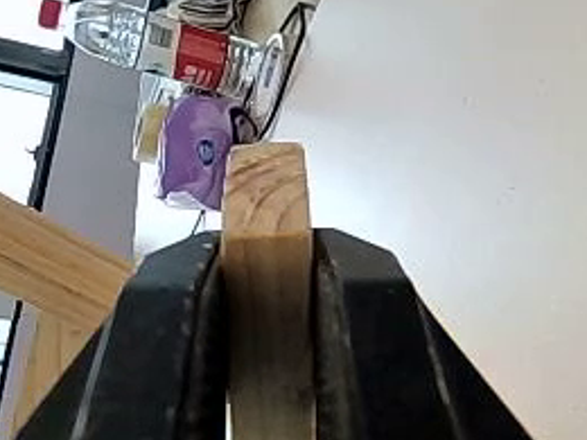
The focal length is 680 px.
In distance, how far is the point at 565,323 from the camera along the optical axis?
0.226 m

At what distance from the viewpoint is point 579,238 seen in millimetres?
228

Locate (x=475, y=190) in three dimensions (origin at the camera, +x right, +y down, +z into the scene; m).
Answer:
(0.075, -0.012, 0.285)

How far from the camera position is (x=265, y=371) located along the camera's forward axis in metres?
0.095

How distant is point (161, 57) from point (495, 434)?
2.273ft

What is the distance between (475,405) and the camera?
64mm

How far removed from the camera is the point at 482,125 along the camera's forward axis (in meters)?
0.290

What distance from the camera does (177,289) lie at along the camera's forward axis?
7.6 cm

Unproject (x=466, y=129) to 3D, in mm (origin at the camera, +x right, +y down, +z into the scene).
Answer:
(75, -39, 301)

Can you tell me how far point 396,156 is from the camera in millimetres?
356

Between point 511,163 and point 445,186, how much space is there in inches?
1.71

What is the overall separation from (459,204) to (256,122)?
0.372 m

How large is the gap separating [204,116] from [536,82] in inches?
20.13

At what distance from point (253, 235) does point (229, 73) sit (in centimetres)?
65.7

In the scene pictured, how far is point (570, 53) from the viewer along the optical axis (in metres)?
0.249

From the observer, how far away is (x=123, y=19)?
686 millimetres

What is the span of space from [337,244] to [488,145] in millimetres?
210

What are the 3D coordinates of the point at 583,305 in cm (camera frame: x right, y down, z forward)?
(9.1, 2.7, 22.1)
